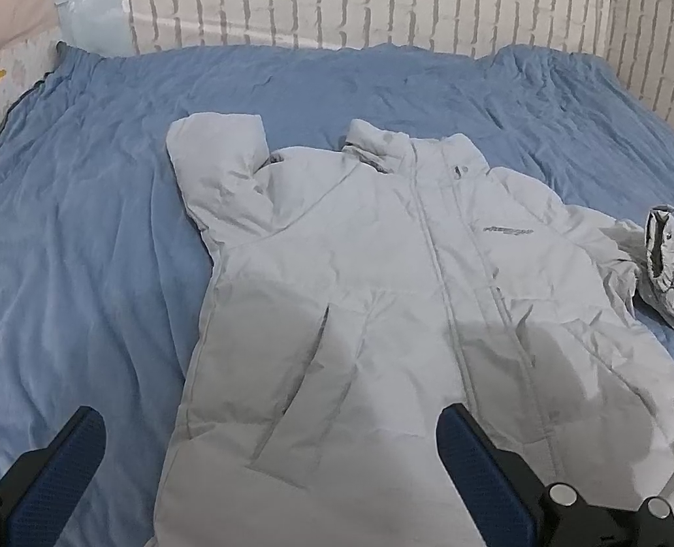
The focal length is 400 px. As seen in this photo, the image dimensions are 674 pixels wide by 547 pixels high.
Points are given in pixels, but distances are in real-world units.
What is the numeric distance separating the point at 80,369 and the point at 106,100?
2.890 feet

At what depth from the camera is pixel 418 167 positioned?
23.05 inches

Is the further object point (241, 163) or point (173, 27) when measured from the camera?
point (173, 27)

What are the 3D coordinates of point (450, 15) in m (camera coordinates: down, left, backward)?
(-0.926, -0.448, -1.202)

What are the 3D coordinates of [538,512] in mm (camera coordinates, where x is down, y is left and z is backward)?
(45, -43, -63)

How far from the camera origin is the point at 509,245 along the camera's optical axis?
49.2 centimetres

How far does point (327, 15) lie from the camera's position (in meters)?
1.197

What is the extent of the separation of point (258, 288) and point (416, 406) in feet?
0.631

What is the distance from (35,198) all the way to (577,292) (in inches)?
33.67

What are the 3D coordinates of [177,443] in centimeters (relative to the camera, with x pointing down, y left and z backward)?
(12.9, 11.8, -26.9)

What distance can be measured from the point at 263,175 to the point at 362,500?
42.3 cm

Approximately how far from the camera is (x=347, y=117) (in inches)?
31.89

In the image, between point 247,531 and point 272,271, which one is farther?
point 272,271

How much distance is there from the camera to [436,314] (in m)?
0.399

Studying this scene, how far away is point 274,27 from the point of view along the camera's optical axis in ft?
3.968

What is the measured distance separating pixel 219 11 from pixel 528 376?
1.395 metres

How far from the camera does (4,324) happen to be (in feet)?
1.200

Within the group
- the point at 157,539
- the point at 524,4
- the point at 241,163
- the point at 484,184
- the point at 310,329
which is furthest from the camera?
the point at 524,4

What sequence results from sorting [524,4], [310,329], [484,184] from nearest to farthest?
1. [310,329]
2. [484,184]
3. [524,4]

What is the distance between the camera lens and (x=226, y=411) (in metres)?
0.291

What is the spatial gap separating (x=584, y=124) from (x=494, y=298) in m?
0.880

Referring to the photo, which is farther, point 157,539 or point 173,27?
point 173,27

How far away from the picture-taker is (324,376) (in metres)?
0.327
